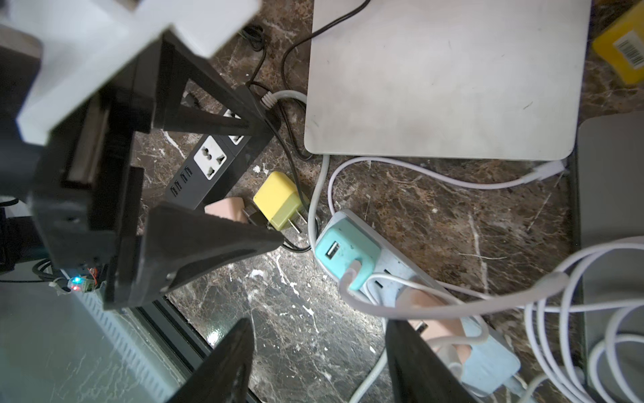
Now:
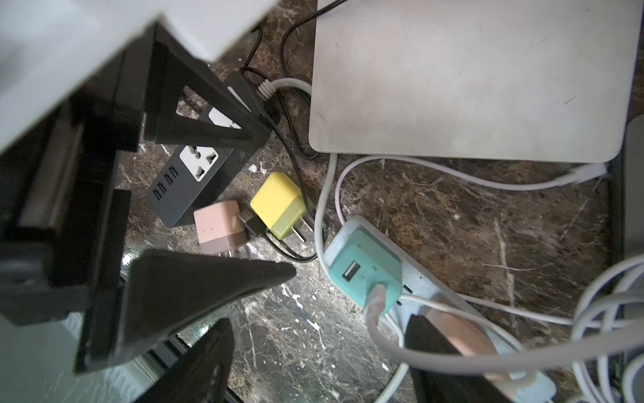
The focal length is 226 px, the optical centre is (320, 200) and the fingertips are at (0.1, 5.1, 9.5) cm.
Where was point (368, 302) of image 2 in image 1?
[344, 274]
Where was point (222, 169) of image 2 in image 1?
[230, 169]
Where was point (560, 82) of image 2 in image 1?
[519, 90]
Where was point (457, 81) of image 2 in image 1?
[431, 89]
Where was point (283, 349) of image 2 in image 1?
[281, 333]
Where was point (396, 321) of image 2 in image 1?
[378, 302]
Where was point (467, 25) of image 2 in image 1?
[440, 41]
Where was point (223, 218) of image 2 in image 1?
[229, 211]
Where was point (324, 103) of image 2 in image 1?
[317, 111]
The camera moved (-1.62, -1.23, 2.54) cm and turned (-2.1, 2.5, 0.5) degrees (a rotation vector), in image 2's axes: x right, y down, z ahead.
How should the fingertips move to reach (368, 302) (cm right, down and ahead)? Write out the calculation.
Match in image 1: (344, 274)
Lens distortion: small
Corrected for the turn = (344, 274) rotated by (2.1, -2.5, -0.5) degrees = (334, 265)
Parallax in y = 265 - 302 = -37 px
Pixels from centre = 265 - 200 = 65 px
Depth = (focal length · move down - pixels from centre · move ahead) / parallax = (226 · (-1.23) - 65 · 2.54) / (-37) = (-277.98 - 165.1) / (-37) = -443.08 / (-37) = 12.0 cm
Right of the camera ≈ 2.5 cm
Down from the camera ≈ 5.0 cm
Offset = (right, down, depth) - fingertips = (2.5, 5.0, 12.0) - (0.1, 5.1, 9.5) = (2.4, -0.1, 2.5) cm
If I closed now, would that point be between the fingertips? no
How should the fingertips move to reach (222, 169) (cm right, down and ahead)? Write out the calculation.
Match in image 1: (230, 169)
Lens distortion: small
Corrected for the turn = (230, 169) rotated by (2.1, -2.5, -0.5) degrees = (217, 161)
Parallax in y = 161 - 169 = -8 px, too small to triangulate
Depth by eye ≈ 21.5 cm
Right of the camera ≈ -9.3 cm
Down from the camera ≈ -2.8 cm
Offset = (right, down, depth) - fingertips = (-9.3, -2.8, 21.5) - (0.1, 5.1, 9.5) = (-9.4, -7.9, 12.0) cm
If I closed now, would that point be between the fingertips? no
